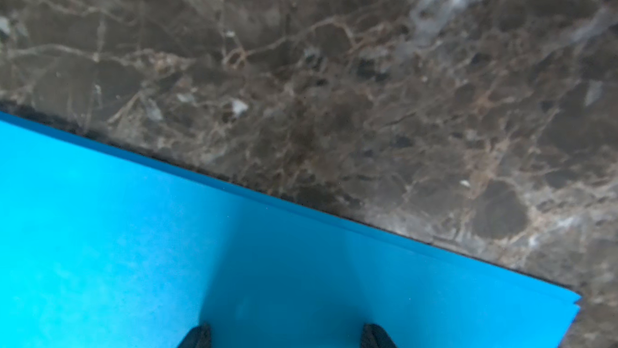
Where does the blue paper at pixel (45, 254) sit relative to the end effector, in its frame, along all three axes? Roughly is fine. 0.07 m left, then 0.03 m up, then 0.01 m forward
